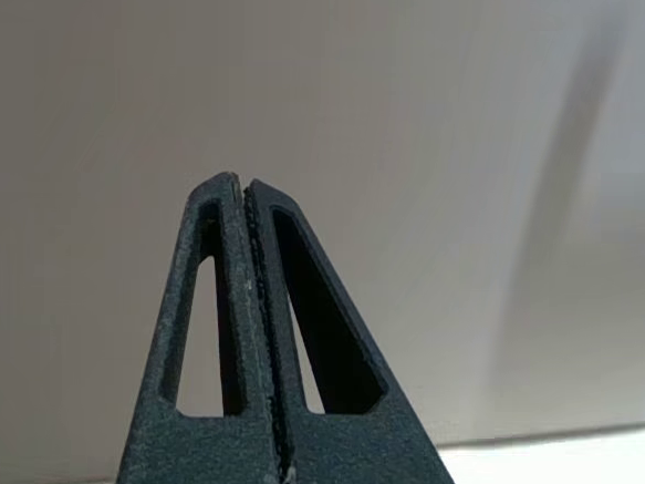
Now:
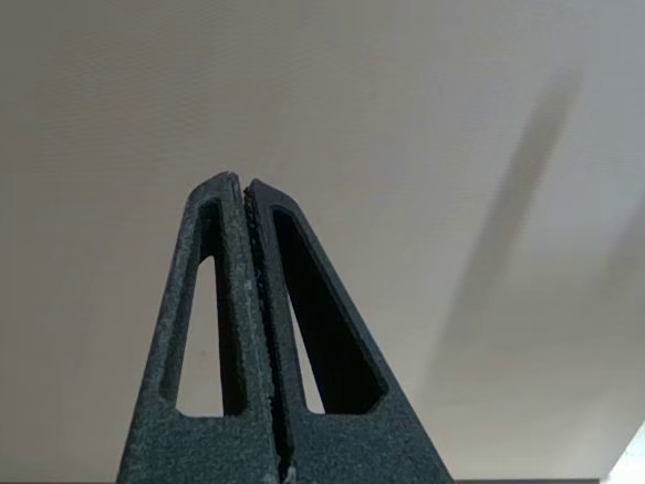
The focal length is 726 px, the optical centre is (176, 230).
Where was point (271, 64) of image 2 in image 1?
[297, 49]
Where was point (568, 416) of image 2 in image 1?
out of view
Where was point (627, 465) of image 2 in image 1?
out of view
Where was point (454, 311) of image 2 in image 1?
[519, 269]
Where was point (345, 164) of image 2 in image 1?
[386, 137]
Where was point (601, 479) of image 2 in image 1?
out of view
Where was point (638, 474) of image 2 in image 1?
out of view
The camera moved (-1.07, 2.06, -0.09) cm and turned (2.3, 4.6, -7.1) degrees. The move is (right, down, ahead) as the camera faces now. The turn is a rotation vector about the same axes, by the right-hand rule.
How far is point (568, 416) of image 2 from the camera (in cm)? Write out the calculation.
Same point in image 1: out of view, so can't triangulate
Depth ≈ 78.1 cm
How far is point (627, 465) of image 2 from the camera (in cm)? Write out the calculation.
Same point in image 1: out of view, so can't triangulate
Depth ≈ 88.5 cm
